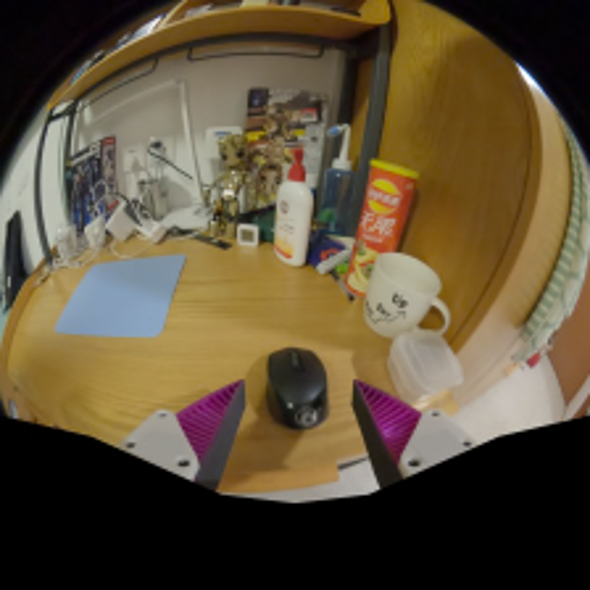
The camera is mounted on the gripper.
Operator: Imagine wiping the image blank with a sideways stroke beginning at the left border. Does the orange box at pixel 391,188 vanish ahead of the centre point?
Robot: No.
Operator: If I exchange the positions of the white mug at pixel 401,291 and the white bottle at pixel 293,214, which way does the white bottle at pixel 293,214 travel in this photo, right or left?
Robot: Right.
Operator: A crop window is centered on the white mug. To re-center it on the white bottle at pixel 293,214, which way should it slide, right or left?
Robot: Left.
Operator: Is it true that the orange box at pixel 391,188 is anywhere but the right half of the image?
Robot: No.
